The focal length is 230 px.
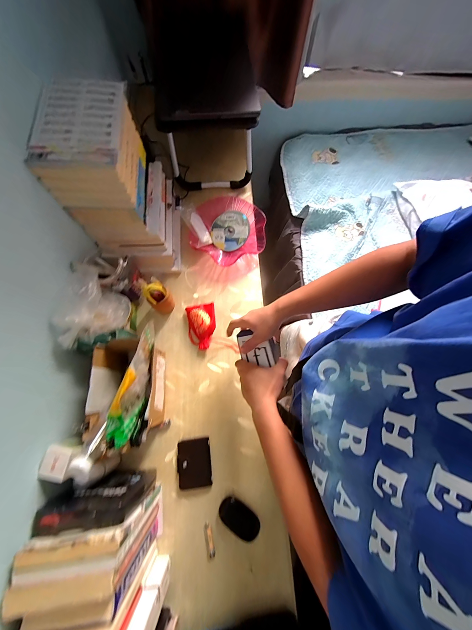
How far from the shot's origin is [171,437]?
22.00 inches

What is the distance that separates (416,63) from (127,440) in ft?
5.40

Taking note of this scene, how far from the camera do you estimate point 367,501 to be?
23.1cm

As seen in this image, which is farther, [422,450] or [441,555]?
[422,450]

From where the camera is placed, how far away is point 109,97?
445 millimetres

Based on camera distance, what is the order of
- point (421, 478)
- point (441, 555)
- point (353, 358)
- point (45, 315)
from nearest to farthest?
point (441, 555)
point (421, 478)
point (353, 358)
point (45, 315)

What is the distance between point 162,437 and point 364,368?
0.50 metres

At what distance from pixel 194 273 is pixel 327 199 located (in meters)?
0.75

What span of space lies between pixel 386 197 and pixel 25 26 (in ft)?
4.67

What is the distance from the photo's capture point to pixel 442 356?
0.19 meters

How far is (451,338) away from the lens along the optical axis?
0.19 metres

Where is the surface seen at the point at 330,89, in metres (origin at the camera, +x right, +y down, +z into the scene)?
(0.391, -0.933, 0.946)

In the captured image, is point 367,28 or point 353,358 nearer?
point 353,358

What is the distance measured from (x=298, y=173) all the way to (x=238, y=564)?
1.35 m

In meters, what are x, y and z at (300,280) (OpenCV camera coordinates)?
(0.269, -0.143, 0.952)

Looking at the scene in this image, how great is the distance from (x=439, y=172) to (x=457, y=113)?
0.25 meters

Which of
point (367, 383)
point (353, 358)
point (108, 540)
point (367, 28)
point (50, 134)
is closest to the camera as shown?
point (367, 383)

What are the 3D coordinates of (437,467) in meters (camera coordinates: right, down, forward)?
(0.159, 0.120, 0.181)

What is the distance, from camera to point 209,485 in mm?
524

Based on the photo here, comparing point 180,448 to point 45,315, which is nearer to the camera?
point 180,448

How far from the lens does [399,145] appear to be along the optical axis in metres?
1.12

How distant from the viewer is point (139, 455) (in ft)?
1.77

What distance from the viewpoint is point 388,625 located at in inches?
7.34
